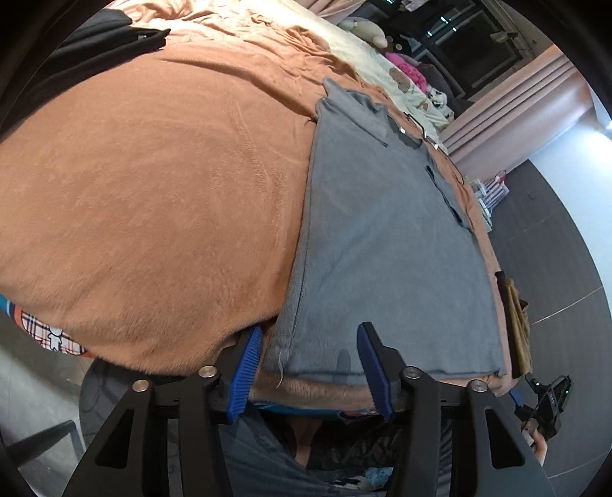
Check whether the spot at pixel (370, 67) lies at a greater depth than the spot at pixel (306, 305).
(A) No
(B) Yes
B
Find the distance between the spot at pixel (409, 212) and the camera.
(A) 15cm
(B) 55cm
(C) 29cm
C
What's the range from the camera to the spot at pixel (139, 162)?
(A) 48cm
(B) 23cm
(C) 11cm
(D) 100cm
C
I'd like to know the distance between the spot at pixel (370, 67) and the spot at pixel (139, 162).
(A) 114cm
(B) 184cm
A
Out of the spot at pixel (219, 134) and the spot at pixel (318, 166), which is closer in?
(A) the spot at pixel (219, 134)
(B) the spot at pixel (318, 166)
A
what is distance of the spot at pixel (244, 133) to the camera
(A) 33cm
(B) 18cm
B
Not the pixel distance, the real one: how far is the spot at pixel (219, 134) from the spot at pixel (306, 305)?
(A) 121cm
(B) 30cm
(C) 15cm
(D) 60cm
C
